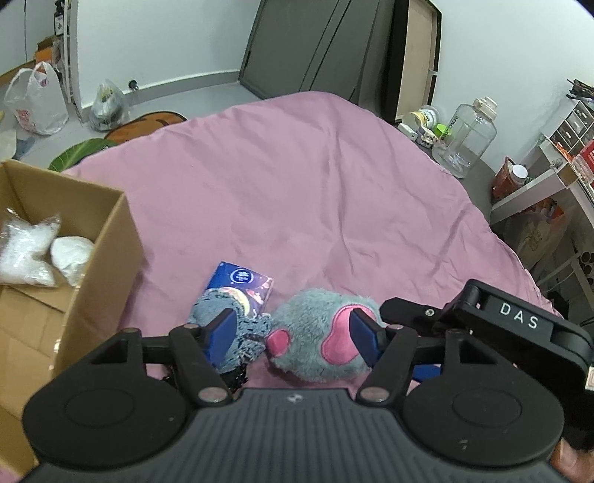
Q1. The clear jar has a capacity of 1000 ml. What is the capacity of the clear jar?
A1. 1000 ml

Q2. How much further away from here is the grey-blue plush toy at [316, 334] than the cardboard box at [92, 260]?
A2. Approximately 4.7 cm.

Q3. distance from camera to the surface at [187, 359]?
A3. That's 7.4 cm.

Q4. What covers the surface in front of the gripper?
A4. It is covered by a wrinkled pink cloth.

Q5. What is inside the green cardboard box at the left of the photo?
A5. The box is brown, not green; it holds white items, including a plastic bag.

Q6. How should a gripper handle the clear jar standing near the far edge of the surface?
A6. Grip it gently but securely around its body and keep it upright so that it doesn't slip or tip over.

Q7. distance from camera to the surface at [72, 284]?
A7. It's 16.8 cm away.

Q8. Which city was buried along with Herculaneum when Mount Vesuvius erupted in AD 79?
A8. The Roman city of Pompeii was buried in that eruption.

